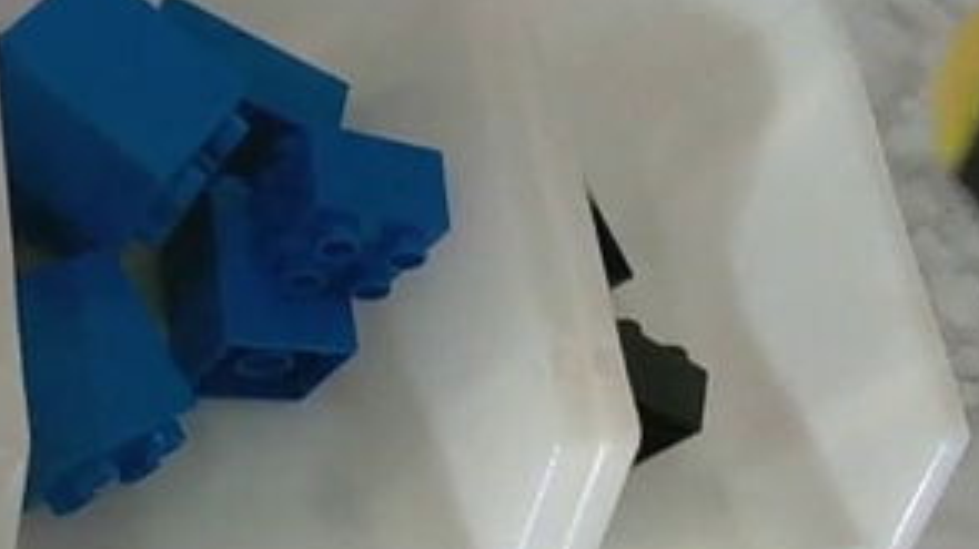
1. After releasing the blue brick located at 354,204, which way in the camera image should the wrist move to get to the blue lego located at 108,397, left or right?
left
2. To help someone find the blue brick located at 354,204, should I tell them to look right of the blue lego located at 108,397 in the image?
yes
